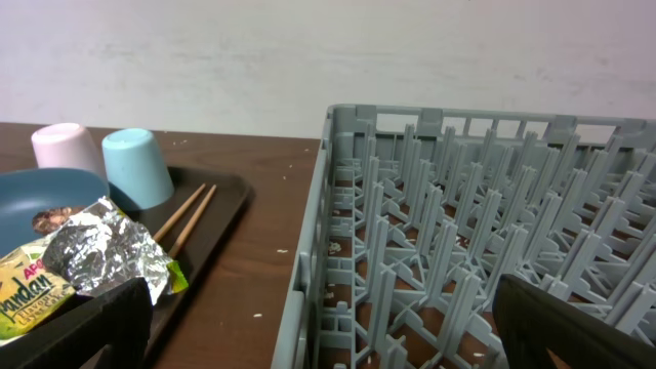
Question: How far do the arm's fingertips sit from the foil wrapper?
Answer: Approximately 24.1 cm.

